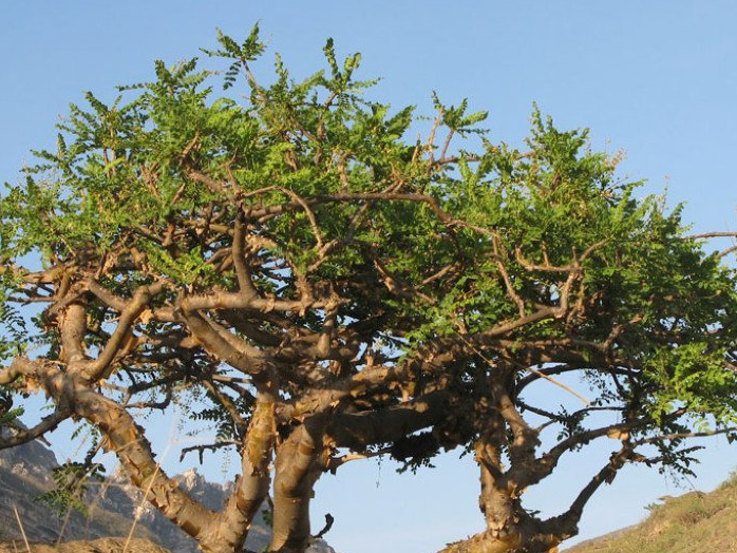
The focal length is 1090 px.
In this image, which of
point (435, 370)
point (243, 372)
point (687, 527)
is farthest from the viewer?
point (687, 527)

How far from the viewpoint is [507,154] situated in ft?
51.5

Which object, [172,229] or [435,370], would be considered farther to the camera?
[435,370]

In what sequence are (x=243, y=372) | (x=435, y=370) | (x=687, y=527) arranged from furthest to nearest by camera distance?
(x=687, y=527) > (x=435, y=370) > (x=243, y=372)

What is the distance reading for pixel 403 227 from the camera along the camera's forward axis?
14.9 m

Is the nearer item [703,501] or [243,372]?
[243,372]

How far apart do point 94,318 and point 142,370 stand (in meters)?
1.40

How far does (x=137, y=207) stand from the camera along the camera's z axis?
1351cm

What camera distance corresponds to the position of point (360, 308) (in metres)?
16.6

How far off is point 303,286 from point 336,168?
5.38 ft

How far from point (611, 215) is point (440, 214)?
11.7 feet

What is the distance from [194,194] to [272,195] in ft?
3.24

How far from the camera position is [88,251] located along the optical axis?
15.1 metres

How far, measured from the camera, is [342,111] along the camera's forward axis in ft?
45.6

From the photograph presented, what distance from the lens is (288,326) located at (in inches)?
620

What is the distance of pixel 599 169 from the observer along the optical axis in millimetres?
15261

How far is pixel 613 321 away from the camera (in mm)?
16523

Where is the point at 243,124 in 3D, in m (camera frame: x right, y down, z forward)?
(-1.55, -1.89, 13.54)

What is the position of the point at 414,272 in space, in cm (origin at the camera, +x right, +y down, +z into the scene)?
(63, -5, 1512)

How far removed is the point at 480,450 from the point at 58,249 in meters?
6.83

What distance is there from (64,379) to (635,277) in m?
7.72

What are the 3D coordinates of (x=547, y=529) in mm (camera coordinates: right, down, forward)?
(2697, 3810, 16356)
